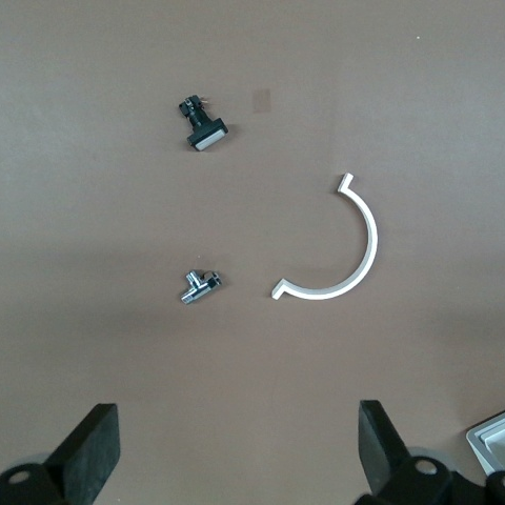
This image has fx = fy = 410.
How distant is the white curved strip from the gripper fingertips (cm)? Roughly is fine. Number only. 40
